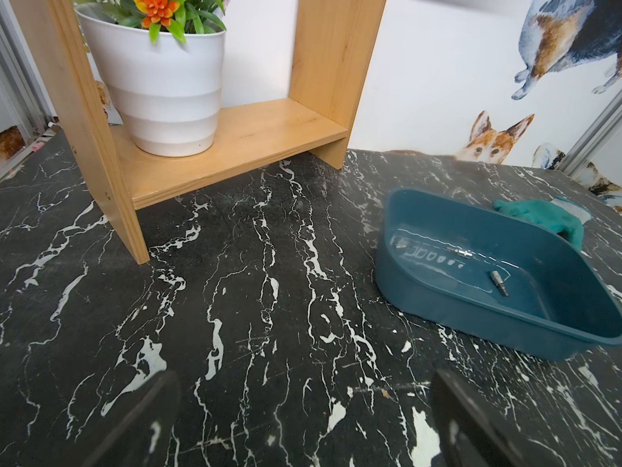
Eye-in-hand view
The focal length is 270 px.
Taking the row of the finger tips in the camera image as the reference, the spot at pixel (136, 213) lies above it.
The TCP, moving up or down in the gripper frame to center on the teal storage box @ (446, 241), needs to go 98 millimetres down.
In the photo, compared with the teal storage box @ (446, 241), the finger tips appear lower.
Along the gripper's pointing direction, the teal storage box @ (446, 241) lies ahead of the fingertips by 278 millimetres.
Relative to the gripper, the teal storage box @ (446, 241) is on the right.
